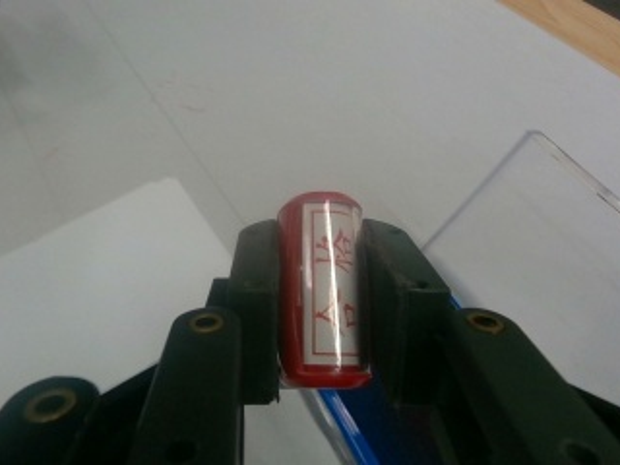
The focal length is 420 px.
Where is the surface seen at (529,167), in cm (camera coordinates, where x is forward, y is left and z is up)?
(28.1, -14.2, 4.2)

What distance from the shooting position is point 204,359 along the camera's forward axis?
6.0 cm

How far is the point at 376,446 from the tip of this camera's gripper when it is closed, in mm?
111

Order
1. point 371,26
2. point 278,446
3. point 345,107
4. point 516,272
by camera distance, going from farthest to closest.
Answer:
point 371,26
point 345,107
point 516,272
point 278,446

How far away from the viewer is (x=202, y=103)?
303 mm

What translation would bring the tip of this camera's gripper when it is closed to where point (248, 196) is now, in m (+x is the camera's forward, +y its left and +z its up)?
(0.149, 0.040, 0.029)

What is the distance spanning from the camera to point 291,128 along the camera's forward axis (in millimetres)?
292

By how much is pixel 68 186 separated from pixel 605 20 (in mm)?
474

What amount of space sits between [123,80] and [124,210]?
0.407 feet

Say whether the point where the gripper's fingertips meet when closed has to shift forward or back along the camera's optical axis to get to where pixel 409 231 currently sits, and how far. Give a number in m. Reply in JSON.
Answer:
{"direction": "forward", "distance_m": 0.140}

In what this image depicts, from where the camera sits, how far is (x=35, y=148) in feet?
0.909

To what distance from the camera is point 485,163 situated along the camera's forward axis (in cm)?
28.3

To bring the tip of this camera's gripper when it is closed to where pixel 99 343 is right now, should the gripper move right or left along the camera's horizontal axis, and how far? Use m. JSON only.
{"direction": "left", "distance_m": 0.110}

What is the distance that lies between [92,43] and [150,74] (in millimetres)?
67

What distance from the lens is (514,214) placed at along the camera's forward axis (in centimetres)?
26.2

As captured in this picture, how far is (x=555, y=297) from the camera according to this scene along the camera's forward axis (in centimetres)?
23.5

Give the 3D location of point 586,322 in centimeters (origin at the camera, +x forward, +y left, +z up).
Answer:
(22.8, -14.3, -4.7)

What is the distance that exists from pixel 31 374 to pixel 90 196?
0.110 metres

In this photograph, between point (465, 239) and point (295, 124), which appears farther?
point (295, 124)

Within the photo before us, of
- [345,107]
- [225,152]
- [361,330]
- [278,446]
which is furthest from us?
[345,107]

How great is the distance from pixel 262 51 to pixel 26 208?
0.208m

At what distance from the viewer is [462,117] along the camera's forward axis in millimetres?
304

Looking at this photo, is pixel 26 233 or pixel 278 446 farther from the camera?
pixel 26 233

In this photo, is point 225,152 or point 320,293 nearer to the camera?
point 320,293

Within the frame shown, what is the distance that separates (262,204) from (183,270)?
0.206 feet

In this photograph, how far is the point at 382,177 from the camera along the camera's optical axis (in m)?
0.273

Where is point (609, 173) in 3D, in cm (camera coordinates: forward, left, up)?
(28.2, -19.2, 3.8)
